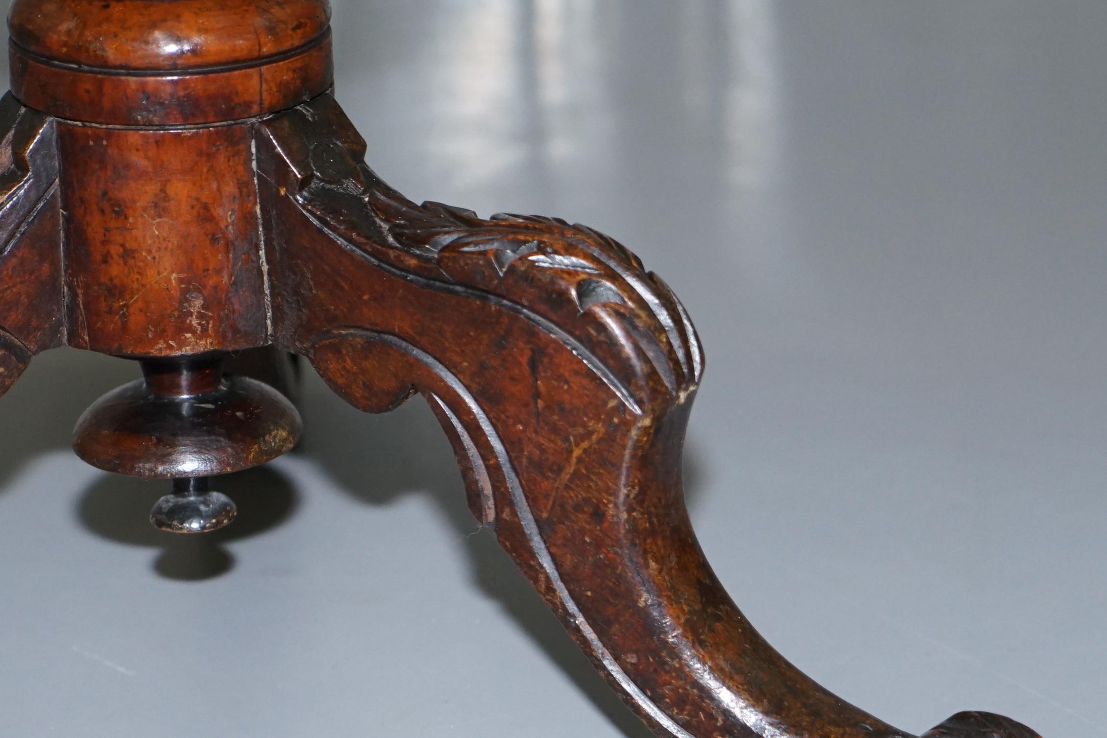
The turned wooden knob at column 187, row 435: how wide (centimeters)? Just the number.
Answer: 8.5
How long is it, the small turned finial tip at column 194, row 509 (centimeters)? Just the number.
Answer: 3.1
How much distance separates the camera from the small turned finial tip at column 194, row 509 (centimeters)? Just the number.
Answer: 111.8
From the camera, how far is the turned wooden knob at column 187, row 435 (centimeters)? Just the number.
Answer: 111.1
